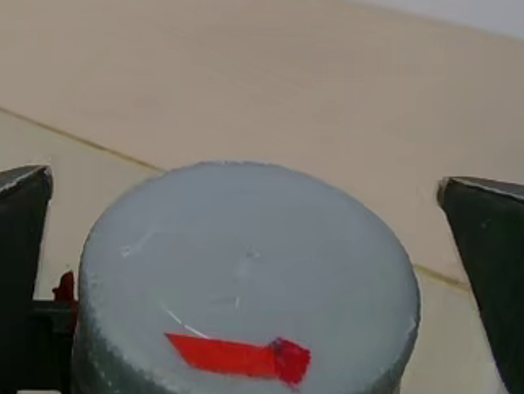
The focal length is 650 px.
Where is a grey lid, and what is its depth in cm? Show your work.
Position in the image: (245, 299)
Endpoints: (79, 284), (413, 344)
Size in the image = sqrt((413 - 79)^2 + (344 - 284)^2) = 339 px
Physical size ≈ 4.3 cm
Distance from the camera = focal length * physical size / size in the image = 650 * 4.3 / 339 = 8.2 cm
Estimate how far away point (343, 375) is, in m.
0.072
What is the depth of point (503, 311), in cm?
8.6
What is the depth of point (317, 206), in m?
0.093
